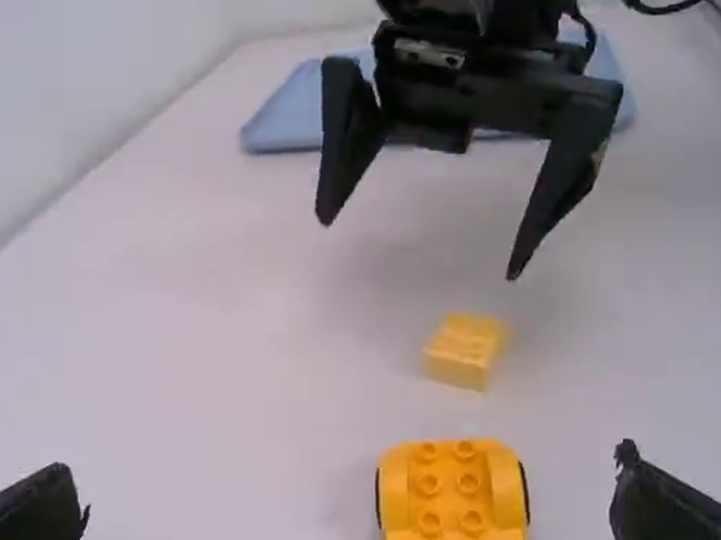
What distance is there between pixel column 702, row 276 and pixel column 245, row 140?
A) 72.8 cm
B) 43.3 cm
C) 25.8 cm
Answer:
B
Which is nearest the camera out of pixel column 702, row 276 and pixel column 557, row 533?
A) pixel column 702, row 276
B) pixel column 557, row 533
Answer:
B
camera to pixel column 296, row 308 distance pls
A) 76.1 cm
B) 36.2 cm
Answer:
B
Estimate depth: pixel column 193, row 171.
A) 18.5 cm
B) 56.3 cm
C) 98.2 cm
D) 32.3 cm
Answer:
B
